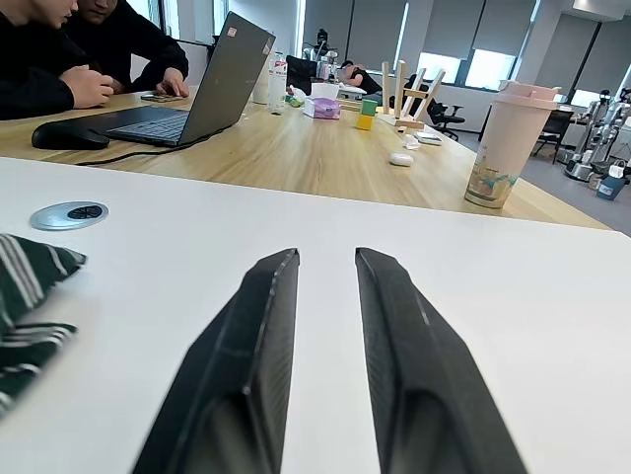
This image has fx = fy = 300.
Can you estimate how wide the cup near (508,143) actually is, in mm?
About 71 millimeters, judging by the image.
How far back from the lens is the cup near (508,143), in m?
That's 0.426 meters.
